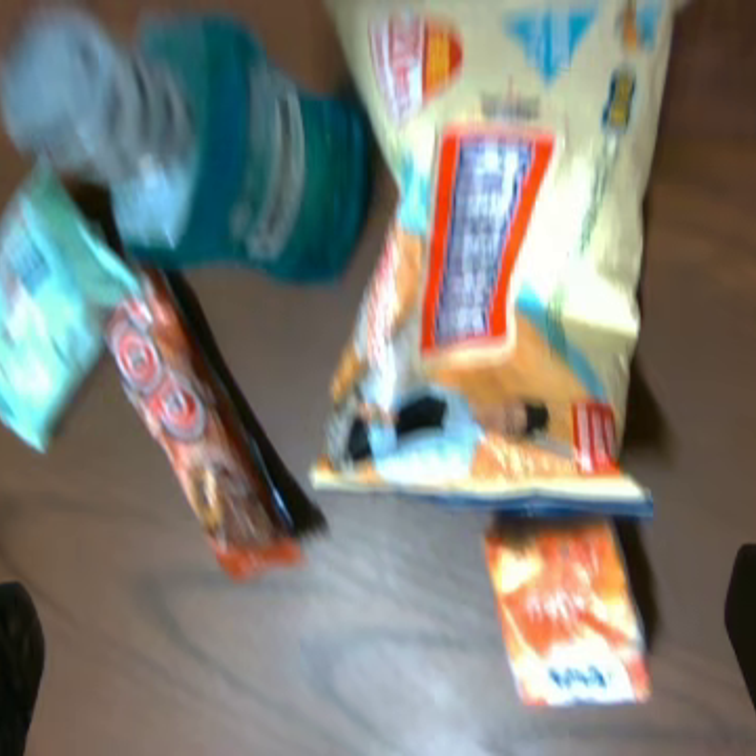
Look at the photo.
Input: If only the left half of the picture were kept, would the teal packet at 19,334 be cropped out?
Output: no
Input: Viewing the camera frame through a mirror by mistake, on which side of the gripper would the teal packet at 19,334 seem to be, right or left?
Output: right
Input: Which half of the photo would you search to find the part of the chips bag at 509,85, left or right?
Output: right
